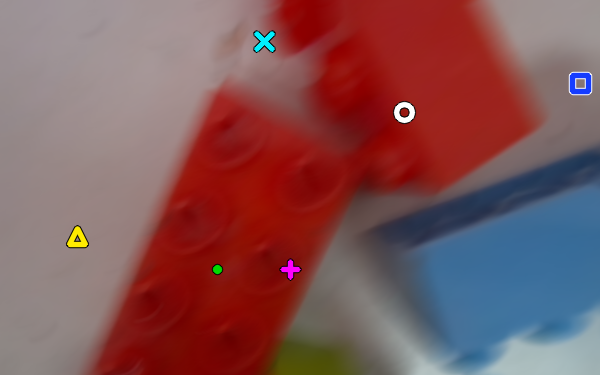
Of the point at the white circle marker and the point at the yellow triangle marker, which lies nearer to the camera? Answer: point at the white circle marker
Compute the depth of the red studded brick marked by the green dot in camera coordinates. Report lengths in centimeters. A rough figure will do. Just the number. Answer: 7
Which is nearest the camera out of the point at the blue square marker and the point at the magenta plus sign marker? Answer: point at the magenta plus sign marker
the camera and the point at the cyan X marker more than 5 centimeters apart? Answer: yes
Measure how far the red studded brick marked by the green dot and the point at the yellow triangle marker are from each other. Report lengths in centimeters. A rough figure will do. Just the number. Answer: 4
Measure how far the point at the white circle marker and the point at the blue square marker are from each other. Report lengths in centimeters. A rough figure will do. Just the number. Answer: 6
